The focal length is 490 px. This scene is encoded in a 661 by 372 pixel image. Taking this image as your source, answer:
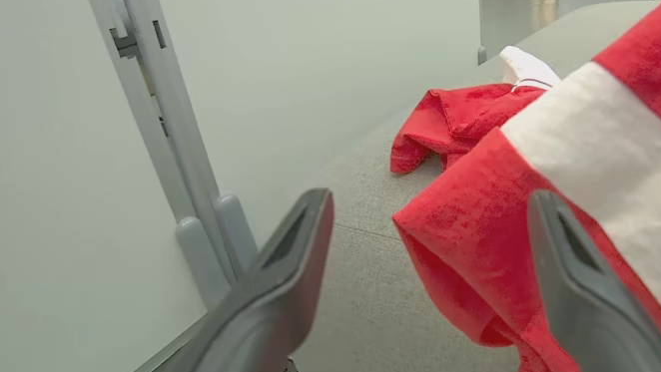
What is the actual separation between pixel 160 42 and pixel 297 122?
25.5 centimetres

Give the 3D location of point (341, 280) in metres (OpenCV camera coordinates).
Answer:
(0.011, 0.084, 0.437)

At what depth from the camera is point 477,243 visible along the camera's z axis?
0.452 feet

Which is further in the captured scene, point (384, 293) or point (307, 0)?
point (307, 0)

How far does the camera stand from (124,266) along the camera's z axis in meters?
0.655

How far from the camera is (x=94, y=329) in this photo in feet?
2.096

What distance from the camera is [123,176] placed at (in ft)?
2.089

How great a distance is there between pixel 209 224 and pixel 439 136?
41.8 centimetres

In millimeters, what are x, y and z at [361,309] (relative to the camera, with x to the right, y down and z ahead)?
(28, 107, 425)

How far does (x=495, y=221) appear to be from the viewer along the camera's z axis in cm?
13.6

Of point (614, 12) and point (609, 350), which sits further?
point (614, 12)

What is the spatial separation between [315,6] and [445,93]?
44.7 centimetres

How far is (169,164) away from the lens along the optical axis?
2.235 feet

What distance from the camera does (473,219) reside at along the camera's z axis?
0.138 meters

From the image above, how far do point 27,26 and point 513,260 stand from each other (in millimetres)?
567

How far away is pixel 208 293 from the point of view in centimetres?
73.6

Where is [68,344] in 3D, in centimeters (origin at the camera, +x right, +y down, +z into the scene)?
(-29.9, 18.4, 61.7)

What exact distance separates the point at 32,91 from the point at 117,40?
10.8 cm

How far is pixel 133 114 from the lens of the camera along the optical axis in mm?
635

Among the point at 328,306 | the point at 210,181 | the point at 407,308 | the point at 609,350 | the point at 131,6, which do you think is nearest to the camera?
the point at 609,350

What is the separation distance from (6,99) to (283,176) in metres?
0.387

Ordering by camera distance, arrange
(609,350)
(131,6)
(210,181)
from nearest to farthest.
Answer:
(609,350) → (131,6) → (210,181)

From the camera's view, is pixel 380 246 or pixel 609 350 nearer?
pixel 609 350
